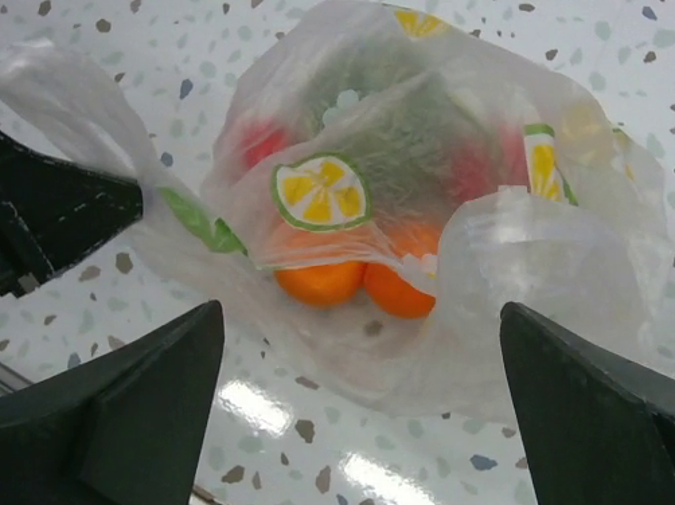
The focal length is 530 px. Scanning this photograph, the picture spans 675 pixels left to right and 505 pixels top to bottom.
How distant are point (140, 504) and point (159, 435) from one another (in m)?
0.013

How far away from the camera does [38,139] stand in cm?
53.4

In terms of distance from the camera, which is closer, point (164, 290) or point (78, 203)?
point (78, 203)

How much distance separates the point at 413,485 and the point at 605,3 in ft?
1.456

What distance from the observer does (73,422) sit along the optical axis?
7.6 centimetres

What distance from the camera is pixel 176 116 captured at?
1.676 ft

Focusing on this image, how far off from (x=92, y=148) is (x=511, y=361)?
24.8 cm

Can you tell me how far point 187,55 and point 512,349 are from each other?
0.484m

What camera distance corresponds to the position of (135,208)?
0.313 metres

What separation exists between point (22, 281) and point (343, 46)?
0.237 meters

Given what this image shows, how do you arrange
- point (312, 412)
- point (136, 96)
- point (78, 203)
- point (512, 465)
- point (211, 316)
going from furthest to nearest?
1. point (136, 96)
2. point (312, 412)
3. point (512, 465)
4. point (78, 203)
5. point (211, 316)

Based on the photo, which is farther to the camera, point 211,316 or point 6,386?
point 6,386

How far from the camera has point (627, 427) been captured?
76 mm

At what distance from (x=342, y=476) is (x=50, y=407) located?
1.224ft

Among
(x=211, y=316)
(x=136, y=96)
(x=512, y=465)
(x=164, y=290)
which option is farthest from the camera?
(x=136, y=96)

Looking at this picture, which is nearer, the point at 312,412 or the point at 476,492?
the point at 476,492

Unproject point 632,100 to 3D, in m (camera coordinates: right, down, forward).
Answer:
(0.251, -0.130, 0.433)

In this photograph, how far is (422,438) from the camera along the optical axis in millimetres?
410

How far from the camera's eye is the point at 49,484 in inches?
2.77

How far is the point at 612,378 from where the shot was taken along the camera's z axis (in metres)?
0.087

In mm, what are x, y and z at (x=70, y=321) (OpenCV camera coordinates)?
(-240, 62, 486)

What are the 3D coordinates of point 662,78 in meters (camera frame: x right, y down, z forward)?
(0.276, -0.148, 0.432)

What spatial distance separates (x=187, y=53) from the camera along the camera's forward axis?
0.524 metres
